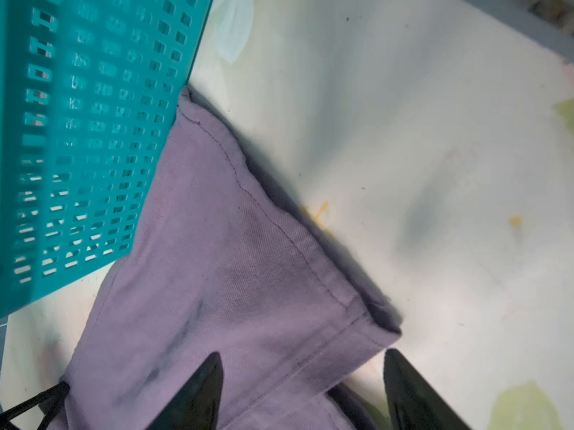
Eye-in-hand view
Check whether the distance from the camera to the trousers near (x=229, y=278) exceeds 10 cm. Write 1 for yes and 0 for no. 1
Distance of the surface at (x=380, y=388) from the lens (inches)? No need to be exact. About 6 in
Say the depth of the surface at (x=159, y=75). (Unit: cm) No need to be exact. About 17 cm
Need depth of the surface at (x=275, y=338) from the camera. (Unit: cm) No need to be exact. About 17 cm
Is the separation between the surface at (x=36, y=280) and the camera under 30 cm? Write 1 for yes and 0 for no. 1
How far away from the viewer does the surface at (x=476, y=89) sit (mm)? About 107 mm
